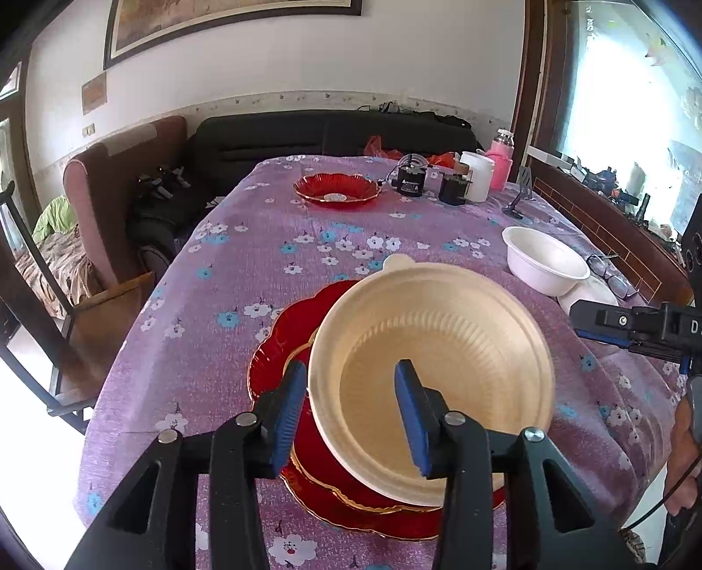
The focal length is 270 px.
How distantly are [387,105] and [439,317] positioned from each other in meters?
1.764

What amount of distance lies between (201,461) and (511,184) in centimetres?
101.8

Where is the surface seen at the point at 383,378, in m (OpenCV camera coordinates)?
(0.021, 0.059, 0.164)

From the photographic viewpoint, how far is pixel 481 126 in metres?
1.600

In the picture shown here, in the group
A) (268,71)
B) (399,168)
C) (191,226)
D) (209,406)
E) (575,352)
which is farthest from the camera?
(268,71)

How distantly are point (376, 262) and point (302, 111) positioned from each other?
4.928 ft

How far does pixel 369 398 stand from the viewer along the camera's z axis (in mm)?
152

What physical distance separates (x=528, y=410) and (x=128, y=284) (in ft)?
3.300

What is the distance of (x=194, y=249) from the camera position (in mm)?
328

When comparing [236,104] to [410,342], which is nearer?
[410,342]

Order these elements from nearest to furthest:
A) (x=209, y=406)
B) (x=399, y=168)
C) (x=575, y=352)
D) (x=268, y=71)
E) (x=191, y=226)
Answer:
(x=209, y=406), (x=575, y=352), (x=399, y=168), (x=191, y=226), (x=268, y=71)

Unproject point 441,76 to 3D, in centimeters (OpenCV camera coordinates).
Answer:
(61.3, -143.7, 136.9)

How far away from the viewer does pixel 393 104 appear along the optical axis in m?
1.476

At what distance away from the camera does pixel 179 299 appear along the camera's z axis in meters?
0.251

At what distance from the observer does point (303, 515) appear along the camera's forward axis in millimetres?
116

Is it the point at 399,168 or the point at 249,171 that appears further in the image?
the point at 249,171

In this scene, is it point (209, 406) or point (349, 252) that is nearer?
point (209, 406)

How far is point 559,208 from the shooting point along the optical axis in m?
1.074

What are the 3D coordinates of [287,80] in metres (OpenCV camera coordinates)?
(-0.406, -1.317, 1.344)

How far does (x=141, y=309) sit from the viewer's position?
0.607 meters

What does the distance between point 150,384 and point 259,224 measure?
0.281m

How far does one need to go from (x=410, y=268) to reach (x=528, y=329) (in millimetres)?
90

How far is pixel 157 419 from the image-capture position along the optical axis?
0.149m
